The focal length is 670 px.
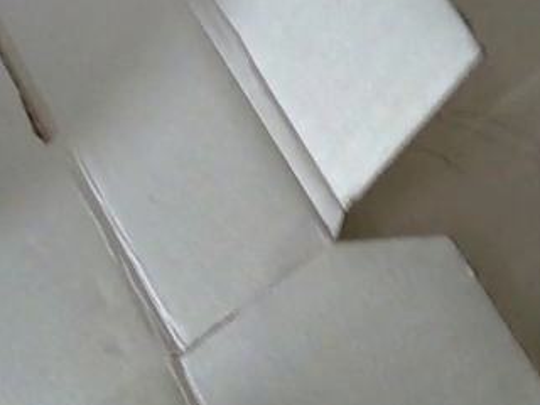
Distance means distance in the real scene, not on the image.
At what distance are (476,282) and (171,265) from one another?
0.055 m

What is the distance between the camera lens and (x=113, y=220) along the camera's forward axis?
12.8 centimetres

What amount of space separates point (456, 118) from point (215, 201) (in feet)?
0.145

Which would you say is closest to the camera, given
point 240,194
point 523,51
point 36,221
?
point 523,51

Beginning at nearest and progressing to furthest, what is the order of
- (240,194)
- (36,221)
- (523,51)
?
(523,51) → (240,194) → (36,221)

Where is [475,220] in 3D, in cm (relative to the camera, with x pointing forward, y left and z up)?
(9.8, -3.1, -0.3)

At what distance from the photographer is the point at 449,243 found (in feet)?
0.328

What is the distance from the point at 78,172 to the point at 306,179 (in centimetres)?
4.8

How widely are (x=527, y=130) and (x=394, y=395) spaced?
0.151ft

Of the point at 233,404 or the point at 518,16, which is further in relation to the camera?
the point at 233,404

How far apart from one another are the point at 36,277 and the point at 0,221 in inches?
0.58

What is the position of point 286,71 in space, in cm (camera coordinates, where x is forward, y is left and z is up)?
(10.9, -0.3, 2.1)

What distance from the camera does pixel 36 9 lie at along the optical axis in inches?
5.38

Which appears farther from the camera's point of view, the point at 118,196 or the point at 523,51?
the point at 118,196

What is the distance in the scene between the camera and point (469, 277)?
0.099 meters

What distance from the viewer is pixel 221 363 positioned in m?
0.118

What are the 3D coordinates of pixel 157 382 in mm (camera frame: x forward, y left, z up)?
(124, 21, -33)

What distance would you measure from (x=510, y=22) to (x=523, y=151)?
0.063ft

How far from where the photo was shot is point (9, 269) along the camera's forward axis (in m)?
0.140

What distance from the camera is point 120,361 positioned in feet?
0.418

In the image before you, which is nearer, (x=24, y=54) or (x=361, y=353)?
(x=361, y=353)

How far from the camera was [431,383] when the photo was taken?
0.101 m

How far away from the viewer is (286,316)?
0.112m
